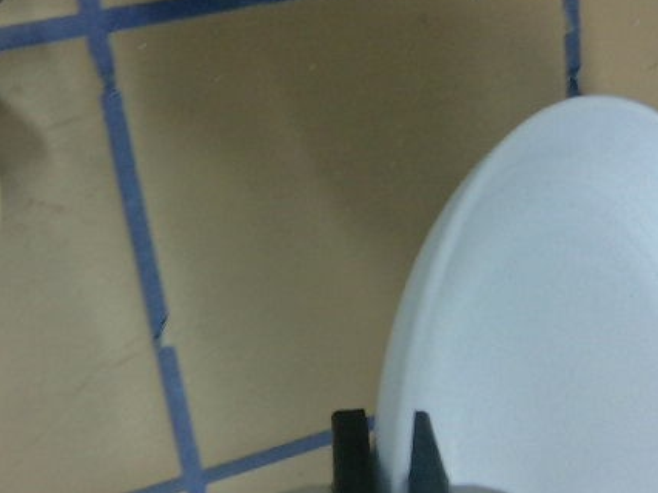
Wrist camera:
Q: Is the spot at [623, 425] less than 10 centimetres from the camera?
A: No.
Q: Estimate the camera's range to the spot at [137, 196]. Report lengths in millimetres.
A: Along the camera's viewing axis, the spot at [137, 196] is 324 millimetres out.
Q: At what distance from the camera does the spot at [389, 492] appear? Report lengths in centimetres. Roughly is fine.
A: In camera coordinates, the spot at [389, 492] has a depth of 13 centimetres.
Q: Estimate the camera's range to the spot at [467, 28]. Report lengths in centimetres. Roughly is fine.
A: The range from the camera to the spot at [467, 28] is 35 centimetres.
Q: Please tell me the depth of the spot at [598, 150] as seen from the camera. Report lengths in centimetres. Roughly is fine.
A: The spot at [598, 150] has a depth from the camera of 19 centimetres.
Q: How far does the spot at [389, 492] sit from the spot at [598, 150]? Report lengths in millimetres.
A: As the crow flies, the spot at [598, 150] to the spot at [389, 492] is 113 millimetres.
